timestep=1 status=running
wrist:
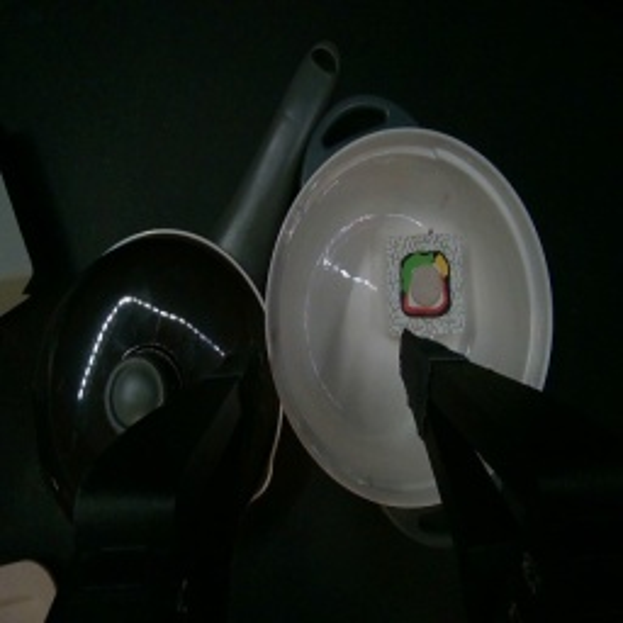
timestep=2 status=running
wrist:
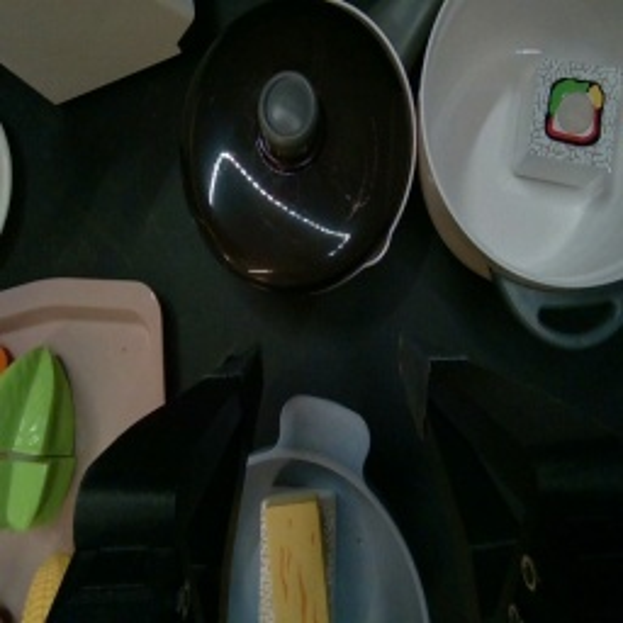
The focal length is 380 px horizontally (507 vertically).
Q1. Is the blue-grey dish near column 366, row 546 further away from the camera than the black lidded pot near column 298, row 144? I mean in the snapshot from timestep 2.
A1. Yes

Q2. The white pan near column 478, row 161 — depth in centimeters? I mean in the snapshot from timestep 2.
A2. Estimated at 20.5 cm.

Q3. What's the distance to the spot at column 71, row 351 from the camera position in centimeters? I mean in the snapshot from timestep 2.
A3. Close to 23.9 cm.

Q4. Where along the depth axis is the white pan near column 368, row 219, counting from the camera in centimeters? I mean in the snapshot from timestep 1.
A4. It's roughly 20.4 cm from the lens.

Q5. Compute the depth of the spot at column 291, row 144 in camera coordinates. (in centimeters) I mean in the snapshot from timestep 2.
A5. Approximately 16.7 cm.

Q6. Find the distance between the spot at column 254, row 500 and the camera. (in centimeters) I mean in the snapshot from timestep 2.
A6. Approximately 21.0 cm.

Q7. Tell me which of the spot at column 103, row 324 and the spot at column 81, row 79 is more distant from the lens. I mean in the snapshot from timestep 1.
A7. The spot at column 81, row 79 sits farther back.

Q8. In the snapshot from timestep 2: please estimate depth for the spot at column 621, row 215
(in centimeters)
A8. 18.6 cm from the camera.

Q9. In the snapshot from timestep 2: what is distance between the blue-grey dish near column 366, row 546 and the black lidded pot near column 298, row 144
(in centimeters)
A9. Somewhere around 15.4 cm.

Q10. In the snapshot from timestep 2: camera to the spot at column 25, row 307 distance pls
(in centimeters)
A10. Maybe 23.7 cm.

